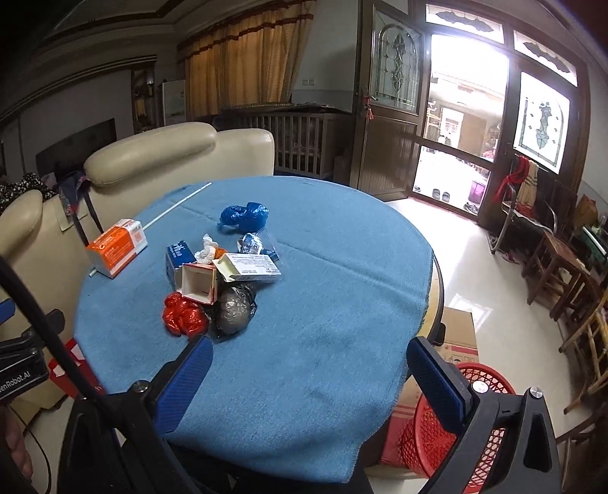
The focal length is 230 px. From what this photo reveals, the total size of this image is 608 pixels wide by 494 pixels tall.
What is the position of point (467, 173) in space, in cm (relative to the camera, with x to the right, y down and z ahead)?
(194.7, -113.5, 218.9)

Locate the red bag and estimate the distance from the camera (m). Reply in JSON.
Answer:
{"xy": [184, 315], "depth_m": 0.283}

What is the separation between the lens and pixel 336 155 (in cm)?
214.7

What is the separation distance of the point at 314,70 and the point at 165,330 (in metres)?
3.022

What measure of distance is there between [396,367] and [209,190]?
0.769m

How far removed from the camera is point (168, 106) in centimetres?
298.3

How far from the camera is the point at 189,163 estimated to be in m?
0.732

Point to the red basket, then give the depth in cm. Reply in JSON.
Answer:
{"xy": [434, 439], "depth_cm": 28.4}

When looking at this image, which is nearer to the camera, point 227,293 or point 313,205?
point 227,293

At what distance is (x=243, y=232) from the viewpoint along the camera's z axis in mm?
519

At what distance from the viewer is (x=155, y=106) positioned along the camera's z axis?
287.5 centimetres

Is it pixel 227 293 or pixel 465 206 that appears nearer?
pixel 227 293

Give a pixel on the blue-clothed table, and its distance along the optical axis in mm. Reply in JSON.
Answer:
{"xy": [323, 304], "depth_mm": 361}

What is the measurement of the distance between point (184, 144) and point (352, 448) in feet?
3.025

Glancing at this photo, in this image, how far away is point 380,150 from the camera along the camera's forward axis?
1852mm

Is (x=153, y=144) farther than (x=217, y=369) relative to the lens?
Yes

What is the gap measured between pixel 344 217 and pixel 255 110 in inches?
86.50

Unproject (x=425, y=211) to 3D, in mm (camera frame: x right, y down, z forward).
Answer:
(1261, -603, 2246)

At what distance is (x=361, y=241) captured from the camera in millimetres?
511

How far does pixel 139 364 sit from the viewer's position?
0.245 m
